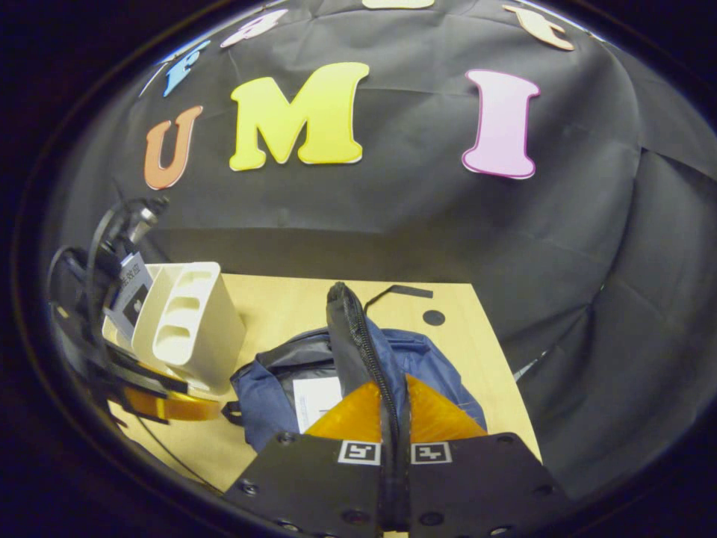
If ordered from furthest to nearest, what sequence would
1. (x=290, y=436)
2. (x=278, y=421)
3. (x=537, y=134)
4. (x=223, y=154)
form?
(x=223, y=154), (x=537, y=134), (x=278, y=421), (x=290, y=436)

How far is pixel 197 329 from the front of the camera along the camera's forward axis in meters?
0.332

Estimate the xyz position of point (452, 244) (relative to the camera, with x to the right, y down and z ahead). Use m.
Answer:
(0.232, -0.073, 0.582)

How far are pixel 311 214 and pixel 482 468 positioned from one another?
613mm

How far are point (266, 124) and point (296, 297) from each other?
52.3 cm

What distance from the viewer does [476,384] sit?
0.376 metres

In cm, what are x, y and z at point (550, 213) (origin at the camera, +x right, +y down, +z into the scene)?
(45.4, -17.0, 45.0)

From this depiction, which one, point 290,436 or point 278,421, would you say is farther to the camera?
point 278,421

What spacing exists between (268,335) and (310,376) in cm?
20.1

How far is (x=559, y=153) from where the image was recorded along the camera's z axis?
14.31 inches

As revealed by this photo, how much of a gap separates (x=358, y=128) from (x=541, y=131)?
0.405 meters

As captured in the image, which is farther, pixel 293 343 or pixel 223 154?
pixel 223 154

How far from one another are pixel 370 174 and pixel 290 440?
546mm

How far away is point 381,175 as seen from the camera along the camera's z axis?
50.9 cm

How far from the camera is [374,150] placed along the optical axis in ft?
1.575

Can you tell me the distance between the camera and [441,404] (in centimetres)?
9.7

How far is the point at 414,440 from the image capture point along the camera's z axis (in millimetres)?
69

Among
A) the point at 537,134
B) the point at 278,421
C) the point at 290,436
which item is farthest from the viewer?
the point at 537,134

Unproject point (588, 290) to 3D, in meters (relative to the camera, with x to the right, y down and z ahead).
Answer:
(0.671, 0.050, 0.488)

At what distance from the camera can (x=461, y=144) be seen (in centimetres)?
42.8

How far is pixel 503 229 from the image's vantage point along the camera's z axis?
519mm

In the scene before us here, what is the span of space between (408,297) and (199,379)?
53.6 centimetres
